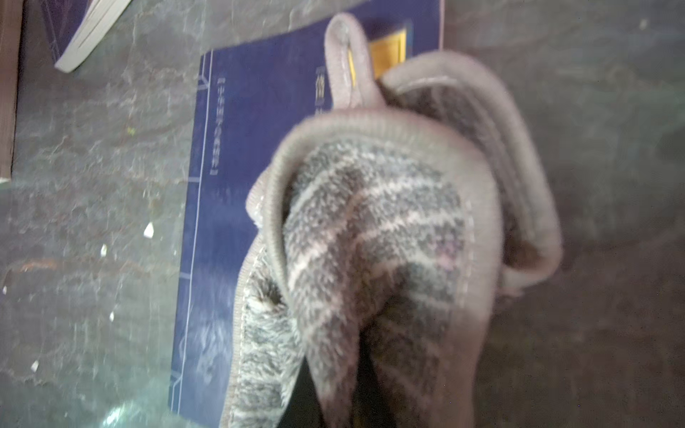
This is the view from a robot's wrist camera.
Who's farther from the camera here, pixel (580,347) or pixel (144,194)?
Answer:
pixel (144,194)
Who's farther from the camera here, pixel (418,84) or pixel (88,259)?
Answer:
pixel (88,259)
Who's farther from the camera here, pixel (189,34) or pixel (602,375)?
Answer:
pixel (189,34)
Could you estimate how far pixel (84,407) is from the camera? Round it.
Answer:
17 cm
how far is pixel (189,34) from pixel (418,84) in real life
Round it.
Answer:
17 cm
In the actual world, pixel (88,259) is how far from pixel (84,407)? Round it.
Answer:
10 cm
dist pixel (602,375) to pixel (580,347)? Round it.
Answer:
1 cm
